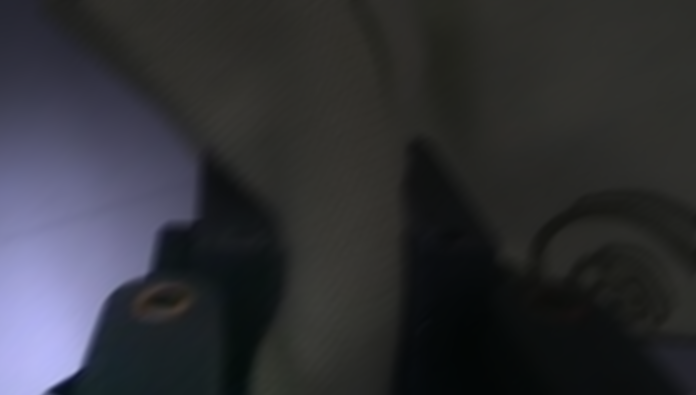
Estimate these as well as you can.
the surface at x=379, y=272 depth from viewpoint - 0.08 m
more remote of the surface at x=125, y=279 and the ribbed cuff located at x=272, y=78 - The surface at x=125, y=279
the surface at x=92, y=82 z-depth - 0.25 m
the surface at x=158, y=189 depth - 0.23 m
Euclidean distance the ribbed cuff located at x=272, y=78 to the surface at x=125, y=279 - 0.16 m
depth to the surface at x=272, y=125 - 0.08 m
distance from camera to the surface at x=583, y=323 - 0.07 m
